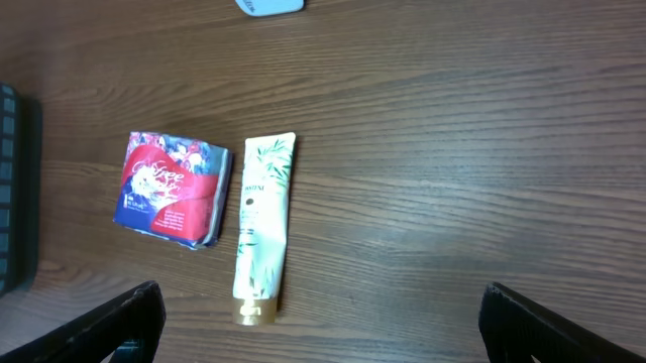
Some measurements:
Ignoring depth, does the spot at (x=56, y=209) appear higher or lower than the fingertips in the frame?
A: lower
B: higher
B
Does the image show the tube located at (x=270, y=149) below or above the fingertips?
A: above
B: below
A
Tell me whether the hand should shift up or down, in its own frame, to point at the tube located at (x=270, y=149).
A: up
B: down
B
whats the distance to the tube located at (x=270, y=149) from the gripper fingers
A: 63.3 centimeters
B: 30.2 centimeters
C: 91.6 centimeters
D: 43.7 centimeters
B
